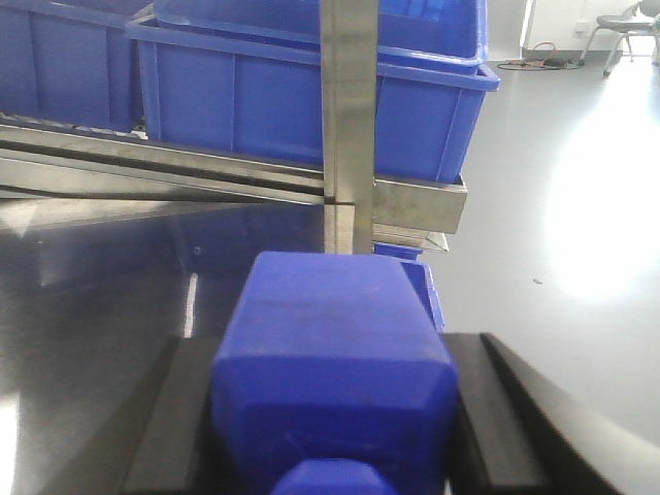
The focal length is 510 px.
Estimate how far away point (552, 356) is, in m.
1.42
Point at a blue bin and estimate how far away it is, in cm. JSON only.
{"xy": [69, 71], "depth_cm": 72.2}
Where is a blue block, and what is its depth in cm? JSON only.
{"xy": [333, 366], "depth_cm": 7.9}
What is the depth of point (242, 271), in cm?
53.0
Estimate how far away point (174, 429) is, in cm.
7.8
